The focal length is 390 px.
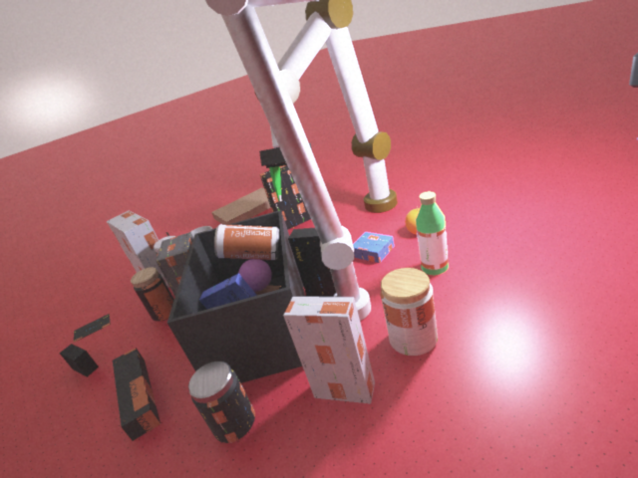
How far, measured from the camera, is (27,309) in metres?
1.108

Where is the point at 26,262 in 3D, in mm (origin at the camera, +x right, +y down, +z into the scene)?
(-1071, 86, 1414)

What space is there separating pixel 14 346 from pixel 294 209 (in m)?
0.790

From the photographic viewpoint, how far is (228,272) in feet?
3.004

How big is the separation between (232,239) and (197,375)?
0.266 m

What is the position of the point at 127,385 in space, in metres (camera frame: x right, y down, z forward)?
(-0.344, 0.263, 0.692)

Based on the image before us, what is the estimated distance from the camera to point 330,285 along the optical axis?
80.9 centimetres

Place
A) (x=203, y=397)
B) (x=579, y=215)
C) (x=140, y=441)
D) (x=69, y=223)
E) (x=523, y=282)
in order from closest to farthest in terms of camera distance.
(x=203, y=397) < (x=140, y=441) < (x=523, y=282) < (x=579, y=215) < (x=69, y=223)

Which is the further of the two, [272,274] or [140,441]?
[272,274]

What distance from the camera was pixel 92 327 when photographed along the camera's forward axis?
3.117 ft

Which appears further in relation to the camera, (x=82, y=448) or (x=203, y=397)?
(x=82, y=448)

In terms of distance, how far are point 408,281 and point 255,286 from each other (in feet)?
1.002

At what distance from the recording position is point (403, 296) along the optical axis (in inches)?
23.12

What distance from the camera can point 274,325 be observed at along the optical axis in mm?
634

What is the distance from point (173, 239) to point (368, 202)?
533 mm

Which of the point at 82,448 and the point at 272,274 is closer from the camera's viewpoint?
the point at 82,448

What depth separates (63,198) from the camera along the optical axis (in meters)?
2.061

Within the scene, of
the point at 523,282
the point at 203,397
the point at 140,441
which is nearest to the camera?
the point at 203,397

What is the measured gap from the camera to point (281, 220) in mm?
817

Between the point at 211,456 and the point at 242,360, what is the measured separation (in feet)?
0.481

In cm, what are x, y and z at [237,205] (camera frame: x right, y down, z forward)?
(-27.9, -11.5, 132.6)

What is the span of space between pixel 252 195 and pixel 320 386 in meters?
0.893

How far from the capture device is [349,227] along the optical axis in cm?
107.2
